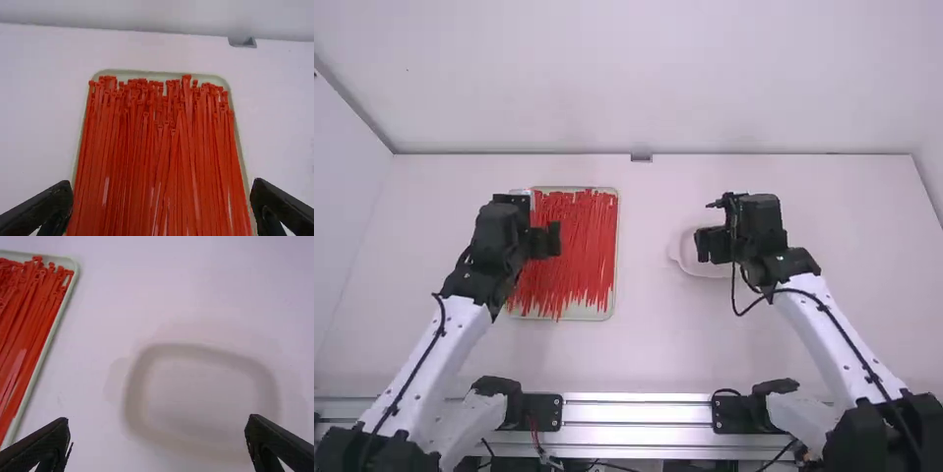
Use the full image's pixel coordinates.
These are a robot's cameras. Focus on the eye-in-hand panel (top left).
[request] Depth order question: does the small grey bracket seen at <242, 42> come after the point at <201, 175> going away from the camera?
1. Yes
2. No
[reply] 1
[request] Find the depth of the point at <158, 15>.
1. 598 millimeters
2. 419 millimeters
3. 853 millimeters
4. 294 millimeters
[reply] 2
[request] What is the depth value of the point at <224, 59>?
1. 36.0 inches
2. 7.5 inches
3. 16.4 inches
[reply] 3
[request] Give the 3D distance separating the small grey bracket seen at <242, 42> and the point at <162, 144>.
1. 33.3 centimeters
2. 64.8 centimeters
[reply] 1
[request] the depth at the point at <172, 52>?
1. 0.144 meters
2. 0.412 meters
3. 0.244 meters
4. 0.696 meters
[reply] 2
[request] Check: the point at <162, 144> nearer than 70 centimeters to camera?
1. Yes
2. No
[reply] 1
